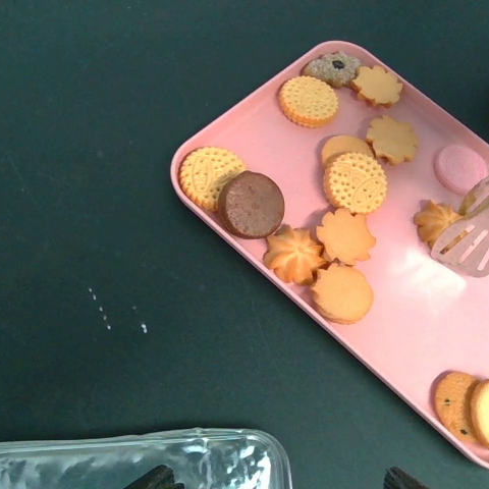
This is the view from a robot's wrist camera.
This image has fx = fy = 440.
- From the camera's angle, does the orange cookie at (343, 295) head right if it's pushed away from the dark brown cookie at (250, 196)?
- yes
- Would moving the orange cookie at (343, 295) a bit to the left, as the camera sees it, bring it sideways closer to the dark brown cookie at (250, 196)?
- yes
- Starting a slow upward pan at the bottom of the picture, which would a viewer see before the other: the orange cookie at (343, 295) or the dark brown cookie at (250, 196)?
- the orange cookie
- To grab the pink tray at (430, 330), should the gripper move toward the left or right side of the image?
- right
